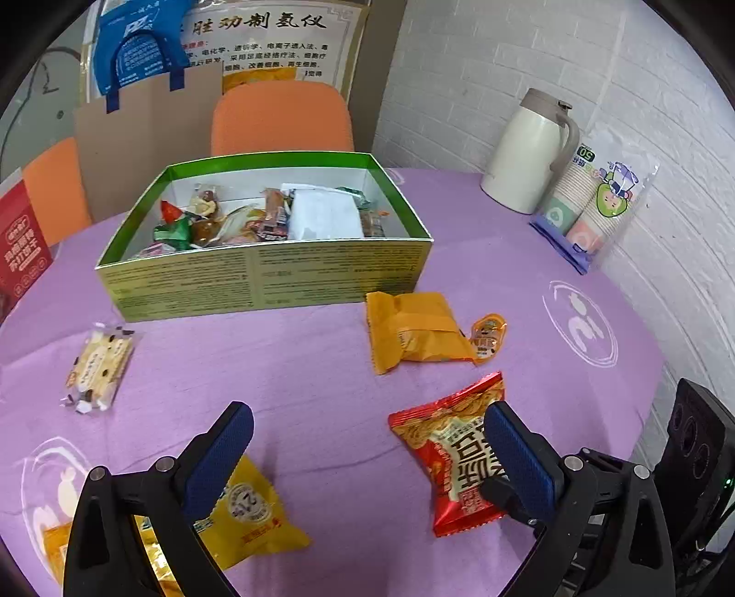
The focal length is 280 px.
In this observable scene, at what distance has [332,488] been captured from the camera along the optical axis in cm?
15.5

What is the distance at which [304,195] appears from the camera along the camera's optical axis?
220mm

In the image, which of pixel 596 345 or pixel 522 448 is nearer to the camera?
pixel 522 448

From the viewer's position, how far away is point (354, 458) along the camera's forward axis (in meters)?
0.170

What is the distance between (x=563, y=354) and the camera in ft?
0.863

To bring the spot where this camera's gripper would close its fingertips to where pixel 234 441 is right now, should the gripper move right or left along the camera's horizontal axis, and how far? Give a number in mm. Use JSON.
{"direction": "left", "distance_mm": 48}

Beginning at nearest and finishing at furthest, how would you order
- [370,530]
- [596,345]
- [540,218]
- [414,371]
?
1. [370,530]
2. [414,371]
3. [596,345]
4. [540,218]

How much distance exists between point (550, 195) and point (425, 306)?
1.379 feet

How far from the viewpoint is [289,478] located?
0.154 meters

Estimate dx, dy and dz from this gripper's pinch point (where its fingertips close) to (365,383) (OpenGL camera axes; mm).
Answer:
(-3, -10, -77)

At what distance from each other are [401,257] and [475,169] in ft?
1.970

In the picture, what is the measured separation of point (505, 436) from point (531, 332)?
0.751ft

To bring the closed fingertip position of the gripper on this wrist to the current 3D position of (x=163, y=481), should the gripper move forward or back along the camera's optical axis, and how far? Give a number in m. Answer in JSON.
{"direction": "back", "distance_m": 0.078}

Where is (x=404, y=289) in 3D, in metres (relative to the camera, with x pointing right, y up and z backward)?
(0.032, 0.031, -0.256)

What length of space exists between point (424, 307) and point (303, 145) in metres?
0.593

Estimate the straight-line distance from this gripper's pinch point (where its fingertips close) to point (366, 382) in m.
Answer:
0.077

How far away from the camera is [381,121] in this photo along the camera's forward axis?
904mm

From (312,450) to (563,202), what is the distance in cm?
54.2

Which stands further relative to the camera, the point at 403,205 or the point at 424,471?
the point at 403,205

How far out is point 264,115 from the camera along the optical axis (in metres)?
0.500

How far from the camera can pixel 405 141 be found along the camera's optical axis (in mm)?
835

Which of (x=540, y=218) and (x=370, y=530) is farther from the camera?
(x=540, y=218)

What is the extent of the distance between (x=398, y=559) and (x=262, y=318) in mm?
209

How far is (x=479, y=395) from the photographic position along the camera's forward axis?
17.6 cm

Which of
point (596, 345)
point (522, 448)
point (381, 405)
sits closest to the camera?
point (522, 448)

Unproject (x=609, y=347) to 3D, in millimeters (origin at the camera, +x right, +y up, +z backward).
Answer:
(338, -35, -290)

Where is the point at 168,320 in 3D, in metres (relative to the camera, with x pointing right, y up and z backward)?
(-0.177, 0.002, -0.205)
